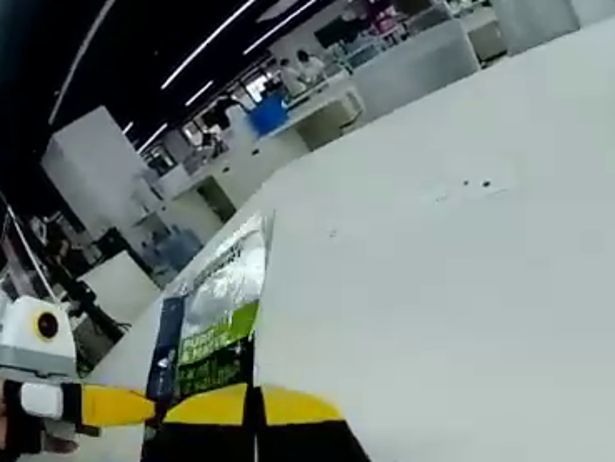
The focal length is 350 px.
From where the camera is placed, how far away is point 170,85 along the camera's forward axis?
17.228ft

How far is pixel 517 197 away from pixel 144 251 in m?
4.418

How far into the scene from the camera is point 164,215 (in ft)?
12.337

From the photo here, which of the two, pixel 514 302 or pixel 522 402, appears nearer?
pixel 522 402

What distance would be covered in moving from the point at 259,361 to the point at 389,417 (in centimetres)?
17.4

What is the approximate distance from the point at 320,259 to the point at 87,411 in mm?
346

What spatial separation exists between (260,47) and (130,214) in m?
3.412

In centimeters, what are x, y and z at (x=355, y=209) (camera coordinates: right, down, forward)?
(7.3, -3.2, 52.8)

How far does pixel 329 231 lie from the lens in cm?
52.0

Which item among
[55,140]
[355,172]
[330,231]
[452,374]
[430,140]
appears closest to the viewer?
[452,374]

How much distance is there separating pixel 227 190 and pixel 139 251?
1.790 meters

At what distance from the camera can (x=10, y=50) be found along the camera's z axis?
191.0 centimetres

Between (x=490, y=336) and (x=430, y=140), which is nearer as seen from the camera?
(x=490, y=336)

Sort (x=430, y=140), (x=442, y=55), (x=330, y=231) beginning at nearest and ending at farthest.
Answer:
(x=330, y=231), (x=430, y=140), (x=442, y=55)

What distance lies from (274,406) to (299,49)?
5826 mm

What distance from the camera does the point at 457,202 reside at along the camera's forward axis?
1.220 ft

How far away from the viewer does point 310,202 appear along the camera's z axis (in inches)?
26.89

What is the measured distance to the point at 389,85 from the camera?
1.026m

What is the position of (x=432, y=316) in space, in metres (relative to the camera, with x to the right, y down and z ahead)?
(0.101, 0.067, 0.263)

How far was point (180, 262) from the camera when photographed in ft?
11.976

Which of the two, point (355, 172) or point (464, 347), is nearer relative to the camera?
point (464, 347)

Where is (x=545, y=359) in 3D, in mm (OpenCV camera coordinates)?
(148, 76, 168)

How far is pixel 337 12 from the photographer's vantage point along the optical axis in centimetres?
466.3
